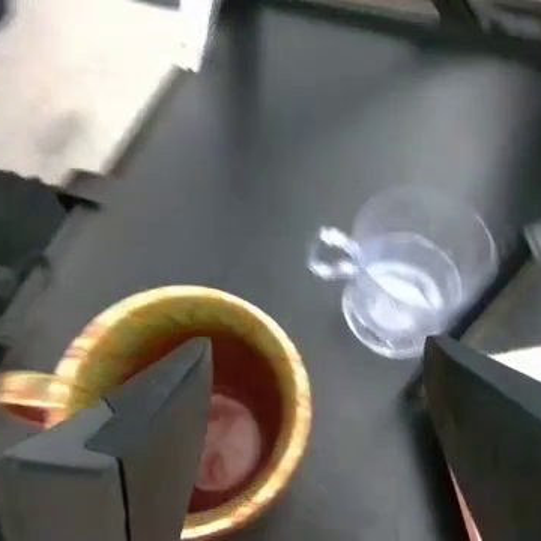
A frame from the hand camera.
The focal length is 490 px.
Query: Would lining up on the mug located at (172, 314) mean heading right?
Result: No.
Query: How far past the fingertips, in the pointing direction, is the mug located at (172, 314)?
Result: About 10.0 centimeters, forward only.
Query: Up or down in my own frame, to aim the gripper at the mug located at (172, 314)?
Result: The gripper should go down.
